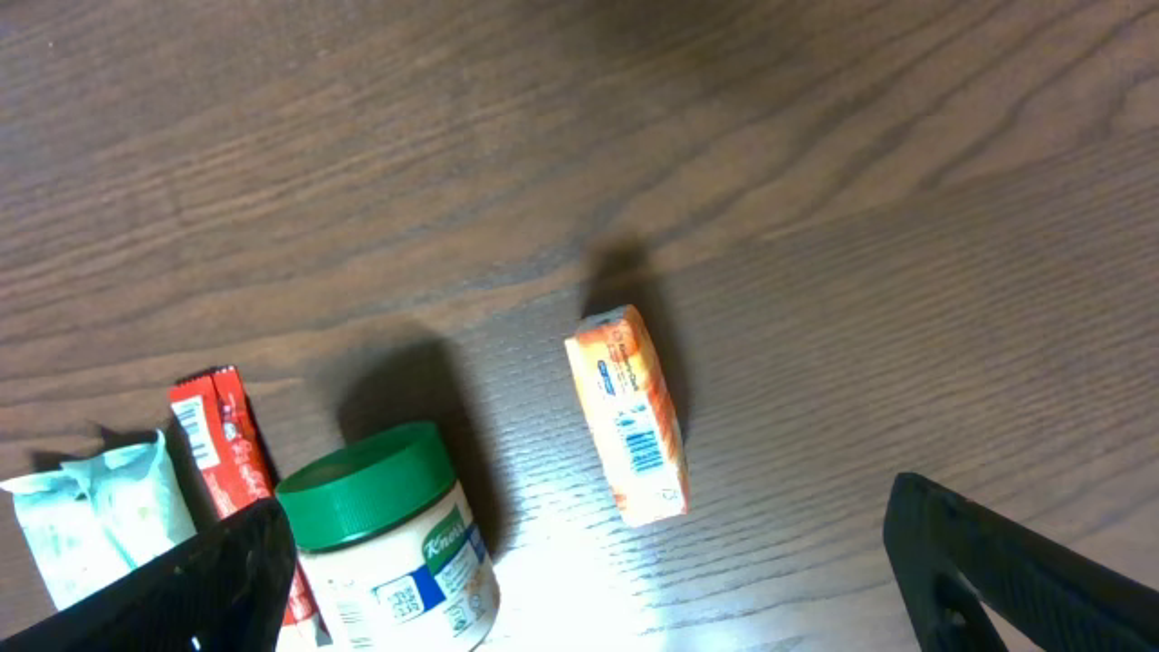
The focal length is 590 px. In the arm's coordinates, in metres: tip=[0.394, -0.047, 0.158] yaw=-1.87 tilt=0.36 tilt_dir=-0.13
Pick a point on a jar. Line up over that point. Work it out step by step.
Jar: pixel (392, 551)
Spot straight below the gripper: (595, 398)
Gap right in the picture ≈ -0.072 m
Gap up in the picture ≈ -0.055 m
Picture right, in the arm's axes = (cos(yaw), sin(yaw)) = (cos(-1.87), sin(-1.87)) = (-0.295, -0.956)
Picture up, in the arm's axes = (-sin(yaw), cos(yaw)) = (0.956, -0.295)
Move = gap right × picture right + gap up × picture up = -0.072 × (-0.295, -0.956) + (-0.055) × (0.956, -0.295) = (-0.031, 0.085) m
Goal = tip + move = (0.394, -0.047) + (-0.031, 0.085) = (0.363, 0.038) m
Length of the move = √((-0.031)² + 0.085²) = 0.090 m
Lined up before the move (within 0.02 m)? 0.090 ≥ 0.02, so no
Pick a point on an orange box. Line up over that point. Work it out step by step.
Orange box: pixel (622, 388)
Spot straight below the gripper: (595, 398)
Gap right in the picture ≈ 0.009 m
Gap up in the picture ≈ 0.004 m
Picture right, in the arm's axes = (cos(yaw), sin(yaw)) = (cos(-1.87), sin(-1.87)) = (-0.295, -0.956)
Picture up, in the arm's axes = (-sin(yaw), cos(yaw)) = (0.956, -0.295)
Move = gap right × picture right + gap up × picture up = 0.009 × (-0.295, -0.956) + 0.004 × (0.956, -0.295) = (0.001, -0.010) m
Goal = tip + move = (0.394, -0.047) + (0.001, -0.010) = (0.395, -0.057) m
Length of the move = √(0.001² + (-0.010)²) = 0.010 m
Lined up before the move (within 0.02 m)? 0.010 < 0.02, so yes
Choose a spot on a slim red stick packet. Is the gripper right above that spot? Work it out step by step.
Slim red stick packet: pixel (207, 397)
Spot straight below the gripper: (595, 398)
Gap right in the picture ≈ -0.180 m
Gap up in the picture ≈ -0.013 m
Picture right, in the arm's axes = (cos(yaw), sin(yaw)) = (cos(-1.87), sin(-1.87)) = (-0.295, -0.956)
Picture up, in the arm's axes = (-sin(yaw), cos(yaw)) = (0.956, -0.295)
Move = gap right × picture right + gap up × picture up = -0.180 × (-0.295, -0.956) + (-0.013) × (0.956, -0.295) = (0.041, 0.176) m
Goal = tip + move = (0.394, -0.047) + (0.041, 0.176) = (0.435, 0.129) m
Length of the move = √(0.041² + 0.176²) = 0.181 m
Lined up (within 0.02 m)? 0.181 ≥ 0.02, so no
